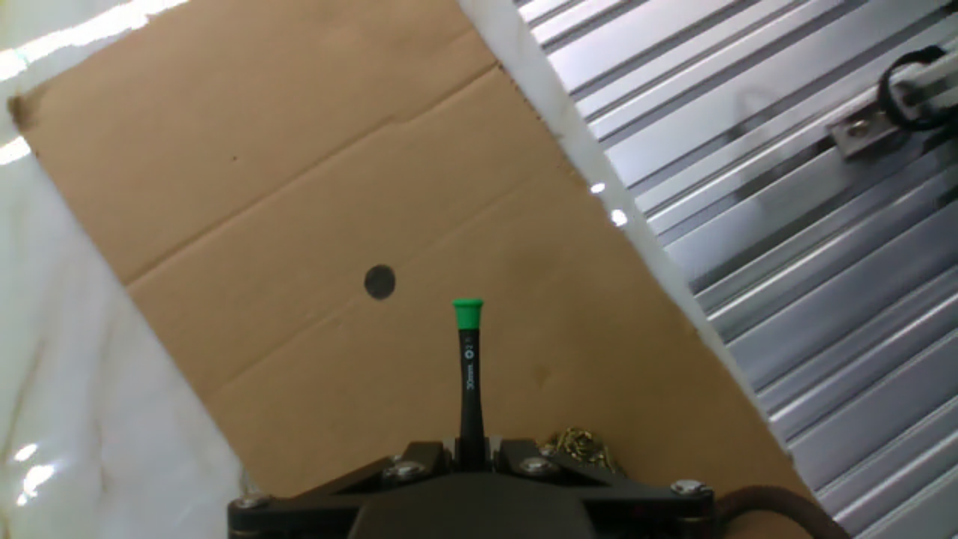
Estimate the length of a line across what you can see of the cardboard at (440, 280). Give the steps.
Real size ≈ 28.8 cm
Endpoints: (226, 434), (583, 179)
Apparent size = √((583 - 226)² + (434 - 179)²) = 439 px
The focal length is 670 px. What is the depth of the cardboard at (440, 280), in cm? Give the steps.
Distance from the camera = focal length × real size / apparent size = 670 × 28.8 / 439 = 44.0 cm
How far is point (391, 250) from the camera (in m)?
0.450
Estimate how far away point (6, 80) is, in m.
0.444
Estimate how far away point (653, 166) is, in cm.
48.3
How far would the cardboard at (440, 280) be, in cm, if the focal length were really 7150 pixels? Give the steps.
Distance from the camera = focal length × real size / apparent size = 7150 × 28.8 / 439 = 469.1 cm
